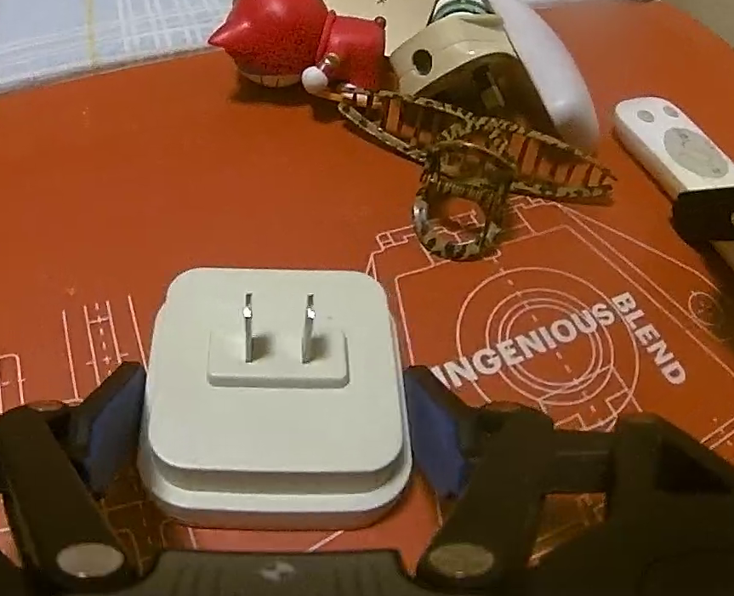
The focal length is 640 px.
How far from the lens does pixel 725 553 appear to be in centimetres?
6.1

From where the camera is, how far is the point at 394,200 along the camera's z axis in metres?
0.222

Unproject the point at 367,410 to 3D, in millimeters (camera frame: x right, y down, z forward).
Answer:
(0, 24, 135)

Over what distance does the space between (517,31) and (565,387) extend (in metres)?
0.147

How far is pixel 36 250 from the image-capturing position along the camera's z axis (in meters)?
0.188

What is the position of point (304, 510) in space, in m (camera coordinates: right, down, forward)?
(-0.012, 0.046, 0.131)

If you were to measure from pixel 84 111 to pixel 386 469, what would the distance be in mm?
193

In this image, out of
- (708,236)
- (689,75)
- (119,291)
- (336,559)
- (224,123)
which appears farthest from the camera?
(689,75)

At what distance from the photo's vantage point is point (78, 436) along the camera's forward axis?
100mm

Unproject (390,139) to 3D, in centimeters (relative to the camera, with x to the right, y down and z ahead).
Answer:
(1.0, -5.9, 23.5)

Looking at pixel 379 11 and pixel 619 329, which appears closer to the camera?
pixel 619 329

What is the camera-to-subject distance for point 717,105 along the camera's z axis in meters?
0.296

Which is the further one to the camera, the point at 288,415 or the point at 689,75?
the point at 689,75

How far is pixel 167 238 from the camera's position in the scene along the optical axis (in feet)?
0.653

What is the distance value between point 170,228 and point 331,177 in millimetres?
61

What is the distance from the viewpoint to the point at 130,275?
7.40 inches

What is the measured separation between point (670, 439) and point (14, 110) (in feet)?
0.857

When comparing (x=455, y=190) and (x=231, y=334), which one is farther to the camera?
(x=455, y=190)

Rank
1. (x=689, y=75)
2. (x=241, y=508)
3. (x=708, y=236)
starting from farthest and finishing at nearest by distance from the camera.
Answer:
(x=689, y=75) > (x=708, y=236) > (x=241, y=508)

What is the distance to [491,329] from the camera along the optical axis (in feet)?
0.632

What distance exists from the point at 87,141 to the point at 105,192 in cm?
3.1

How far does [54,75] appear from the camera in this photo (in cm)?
24.5

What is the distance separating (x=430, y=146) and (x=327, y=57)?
0.176 feet
